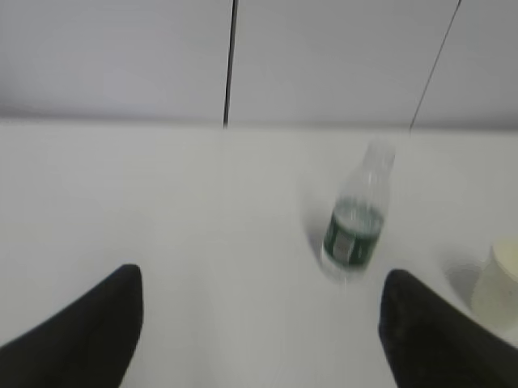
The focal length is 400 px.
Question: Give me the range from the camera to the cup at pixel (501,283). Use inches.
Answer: Roughly 15.9 inches.

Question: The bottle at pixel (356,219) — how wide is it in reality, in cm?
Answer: Roughly 5.6 centimetres.

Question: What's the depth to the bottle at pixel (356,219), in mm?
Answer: Roughly 423 millimetres.

